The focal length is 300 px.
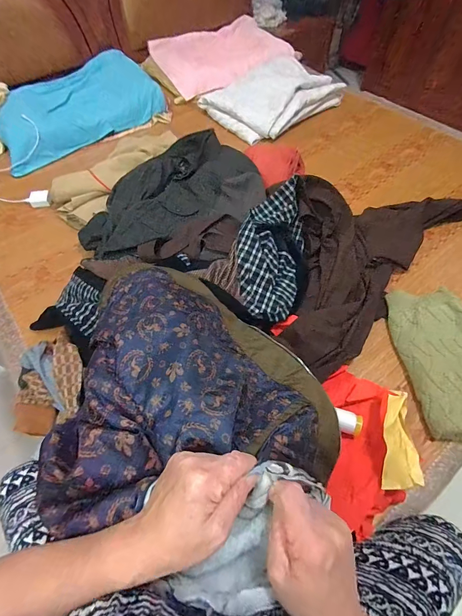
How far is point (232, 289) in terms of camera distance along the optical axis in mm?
638

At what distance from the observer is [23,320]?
0.788 m

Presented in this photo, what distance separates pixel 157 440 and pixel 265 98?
132.8cm

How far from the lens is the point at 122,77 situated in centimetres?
125.1

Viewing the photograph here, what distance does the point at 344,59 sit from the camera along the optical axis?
7.287 ft

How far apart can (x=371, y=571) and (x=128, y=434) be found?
0.448 meters

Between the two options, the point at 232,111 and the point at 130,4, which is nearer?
the point at 232,111

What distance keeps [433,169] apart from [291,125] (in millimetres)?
547

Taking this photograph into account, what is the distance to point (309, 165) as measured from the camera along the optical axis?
3.600ft

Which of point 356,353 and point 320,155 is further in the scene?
point 320,155

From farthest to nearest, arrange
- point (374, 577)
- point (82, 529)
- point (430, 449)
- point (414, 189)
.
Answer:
point (414, 189)
point (430, 449)
point (374, 577)
point (82, 529)

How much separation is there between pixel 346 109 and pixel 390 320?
105.4 centimetres

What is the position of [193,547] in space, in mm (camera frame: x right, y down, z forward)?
(-29, 185, 235)

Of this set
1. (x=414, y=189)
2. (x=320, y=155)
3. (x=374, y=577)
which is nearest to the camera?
(x=374, y=577)

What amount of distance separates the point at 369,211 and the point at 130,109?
3.354 ft

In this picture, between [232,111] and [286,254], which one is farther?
[232,111]

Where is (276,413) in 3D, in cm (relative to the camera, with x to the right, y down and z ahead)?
(5.6, 13.1, 37.7)

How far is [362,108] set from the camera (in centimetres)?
130.7

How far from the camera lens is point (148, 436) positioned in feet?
1.102

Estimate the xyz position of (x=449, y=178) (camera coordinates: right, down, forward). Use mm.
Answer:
(752, -448, 1049)

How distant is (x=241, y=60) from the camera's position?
138.2cm

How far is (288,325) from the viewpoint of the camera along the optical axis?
0.712m

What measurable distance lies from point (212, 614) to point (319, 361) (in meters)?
0.480
